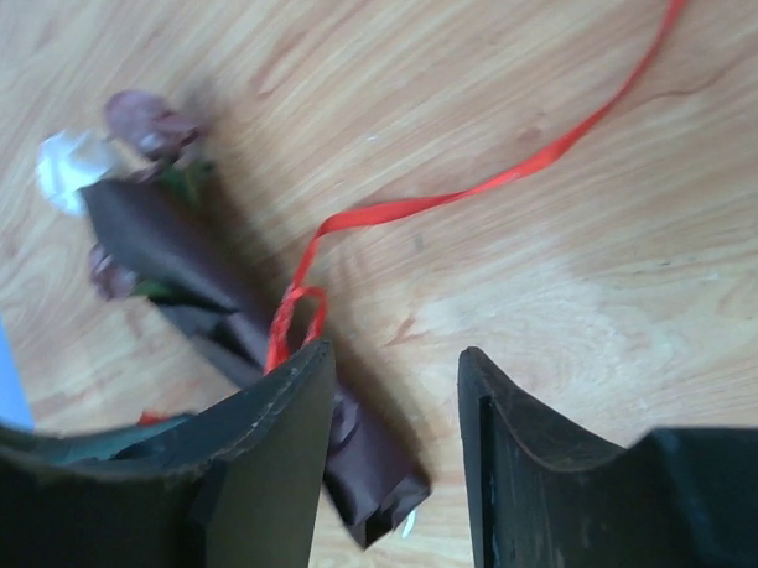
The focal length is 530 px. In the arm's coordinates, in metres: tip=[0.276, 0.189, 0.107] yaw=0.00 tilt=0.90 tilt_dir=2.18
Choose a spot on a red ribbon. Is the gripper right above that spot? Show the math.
Red ribbon: at (383, 213)
Spot straight below the gripper: (533, 298)
Error right in the picture ≈ -0.077 m
Error up in the picture ≈ 0.034 m
Picture right, in the arm's axes = (cos(yaw), sin(yaw)) = (cos(0.00), sin(0.00)) = (1.000, 0.000)
Picture up, in the arm's axes = (-sin(yaw), cos(yaw)) = (0.000, 1.000)
Move = error right × picture right + error up × picture up = -0.077 × (1.000, 0.000) + 0.034 × (0.000, 1.000) = (-0.077, 0.034) m
New position = tip + move = (0.276, 0.189) + (-0.077, 0.034) = (0.199, 0.223) m
Distance to move = √((-0.077)² + 0.034²) = 0.084 m
Lined up (within 0.02 m)? 0.084 ≥ 0.02, so no
